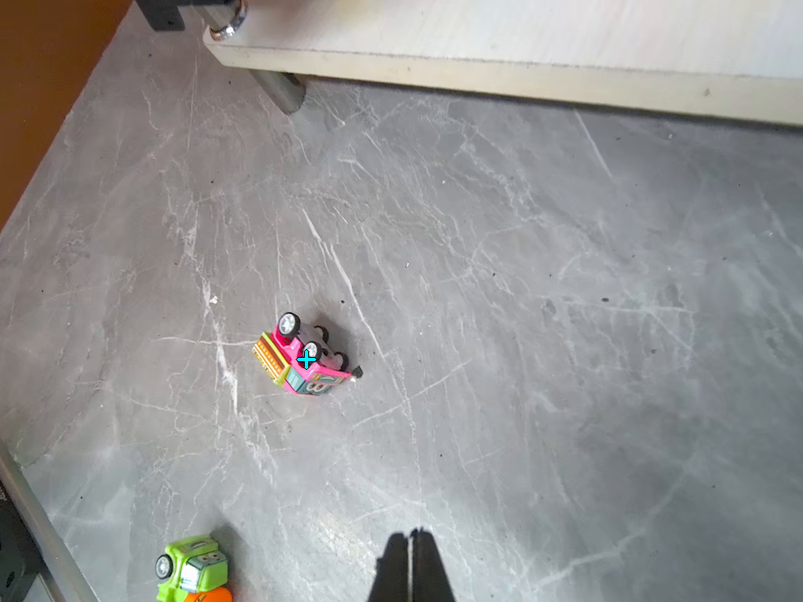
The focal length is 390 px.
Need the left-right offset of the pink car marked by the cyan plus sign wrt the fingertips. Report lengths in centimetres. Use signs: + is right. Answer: -5.2
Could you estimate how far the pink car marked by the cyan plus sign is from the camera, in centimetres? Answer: 20.3
